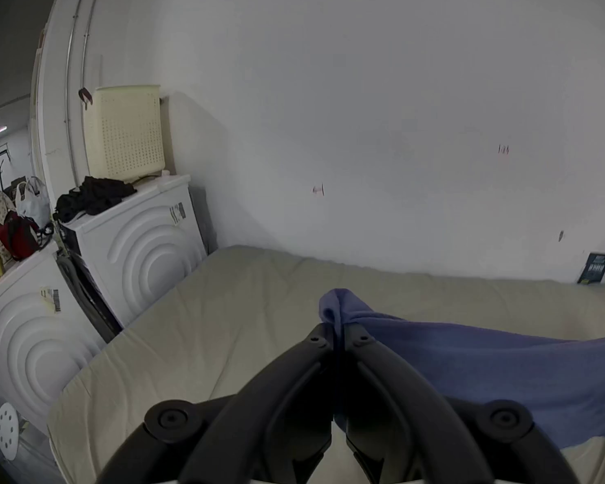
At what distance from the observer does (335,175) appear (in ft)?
2.608

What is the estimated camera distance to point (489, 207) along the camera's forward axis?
23.49 inches

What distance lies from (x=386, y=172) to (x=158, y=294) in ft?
3.371

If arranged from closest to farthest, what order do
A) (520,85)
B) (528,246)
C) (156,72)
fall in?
1. (520,85)
2. (528,246)
3. (156,72)

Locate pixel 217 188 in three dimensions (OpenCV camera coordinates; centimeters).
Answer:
(-42.3, -25.4, 108.1)

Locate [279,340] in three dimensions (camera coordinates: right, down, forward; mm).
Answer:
(-64, 257, 574)

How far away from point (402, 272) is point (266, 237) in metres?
0.615

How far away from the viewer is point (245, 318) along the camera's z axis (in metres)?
0.652

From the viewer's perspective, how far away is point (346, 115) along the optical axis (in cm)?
68.0

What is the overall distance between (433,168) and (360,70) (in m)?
0.402

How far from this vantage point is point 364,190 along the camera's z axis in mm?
774

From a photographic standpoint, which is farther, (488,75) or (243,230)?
(243,230)

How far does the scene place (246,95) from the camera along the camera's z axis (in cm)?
79.3

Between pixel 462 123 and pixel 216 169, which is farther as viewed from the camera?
pixel 216 169

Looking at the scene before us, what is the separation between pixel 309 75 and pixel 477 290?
37.01 inches

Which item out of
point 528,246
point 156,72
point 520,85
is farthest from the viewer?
point 156,72

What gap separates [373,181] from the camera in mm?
746

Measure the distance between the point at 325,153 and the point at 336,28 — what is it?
45.4 centimetres

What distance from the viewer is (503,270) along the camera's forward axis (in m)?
0.656

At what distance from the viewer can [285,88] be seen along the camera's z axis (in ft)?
2.358

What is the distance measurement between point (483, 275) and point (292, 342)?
73.8 cm

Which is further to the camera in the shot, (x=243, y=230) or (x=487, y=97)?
(x=243, y=230)

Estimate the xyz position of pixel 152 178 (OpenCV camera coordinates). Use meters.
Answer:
(-0.782, -0.305, 1.018)
